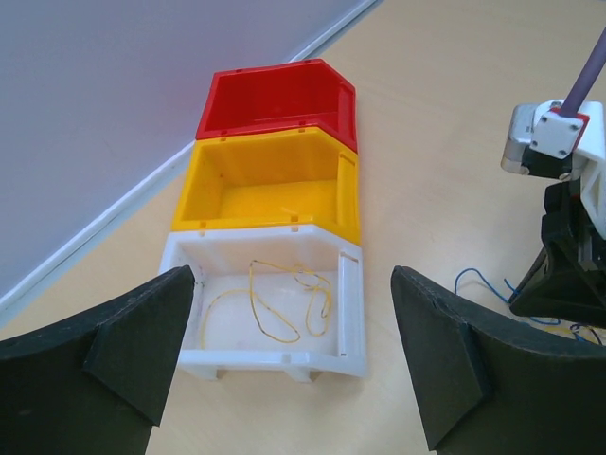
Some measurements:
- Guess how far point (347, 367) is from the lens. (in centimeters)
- It's about 29.3 cm away.
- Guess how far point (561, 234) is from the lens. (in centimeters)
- It's about 22.0 cm away.
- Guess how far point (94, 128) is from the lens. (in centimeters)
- It's about 42.6 cm away.
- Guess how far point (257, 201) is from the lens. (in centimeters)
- It's about 44.9 cm away.
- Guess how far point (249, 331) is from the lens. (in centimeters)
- It's about 36.7 cm away.
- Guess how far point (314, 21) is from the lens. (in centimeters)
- It's about 59.5 cm away.
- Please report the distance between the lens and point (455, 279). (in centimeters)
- The depth is 36.2 cm.
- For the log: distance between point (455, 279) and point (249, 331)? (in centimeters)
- Around 21.0 cm.
